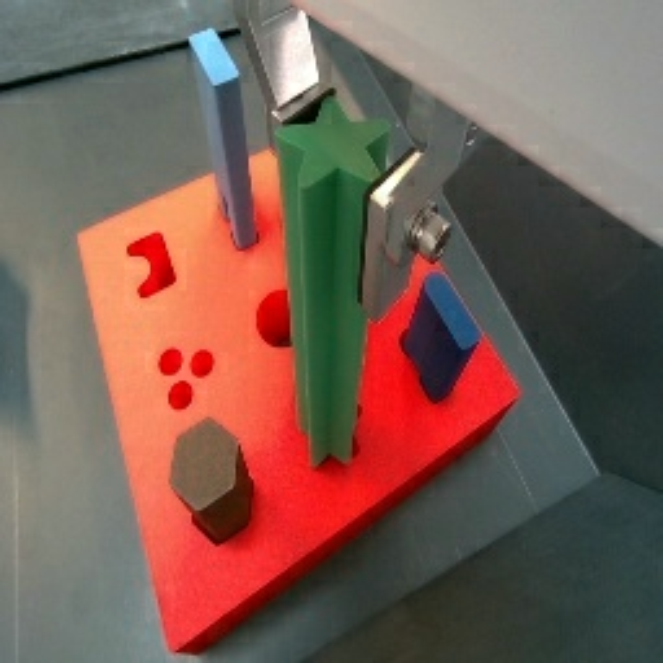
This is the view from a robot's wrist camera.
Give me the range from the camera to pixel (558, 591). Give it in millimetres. Roughly 219 millimetres.
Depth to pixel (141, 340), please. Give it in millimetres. Around 264 millimetres.
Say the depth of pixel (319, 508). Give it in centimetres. Depth: 22.6 centimetres.
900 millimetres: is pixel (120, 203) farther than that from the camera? No
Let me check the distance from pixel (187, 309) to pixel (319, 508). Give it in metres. Around 0.134 metres.
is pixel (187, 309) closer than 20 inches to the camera Yes
